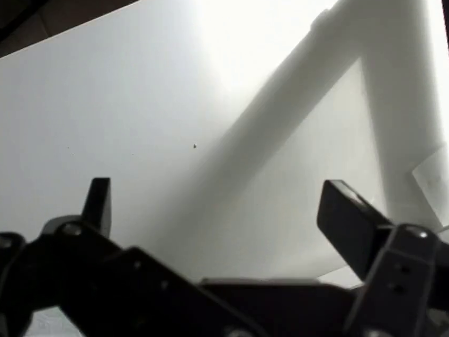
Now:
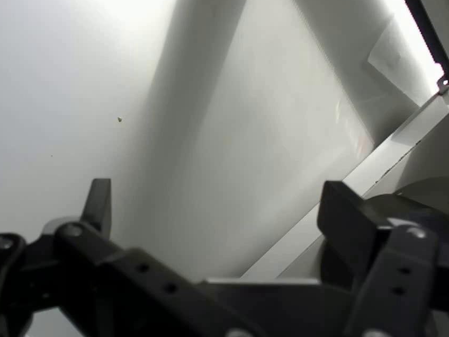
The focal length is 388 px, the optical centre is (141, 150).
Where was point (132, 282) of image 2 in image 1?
on the gripper
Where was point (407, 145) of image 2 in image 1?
hidden
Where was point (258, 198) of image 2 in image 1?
[279, 251]
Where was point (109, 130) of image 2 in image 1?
[183, 152]
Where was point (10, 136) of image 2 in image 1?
[108, 130]
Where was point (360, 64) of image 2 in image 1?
[404, 173]
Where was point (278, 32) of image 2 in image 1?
[345, 124]
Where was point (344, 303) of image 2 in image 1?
on the gripper
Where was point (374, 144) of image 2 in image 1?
hidden
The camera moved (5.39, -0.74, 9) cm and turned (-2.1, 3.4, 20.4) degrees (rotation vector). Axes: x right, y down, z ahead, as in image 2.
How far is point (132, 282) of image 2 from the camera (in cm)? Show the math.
Same point in image 1: it moves with the camera, so can't triangulate
Depth by eye: about 8.6 cm
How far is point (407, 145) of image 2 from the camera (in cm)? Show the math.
Same point in image 1: hidden, so can't triangulate
Depth by eye: about 46.1 cm
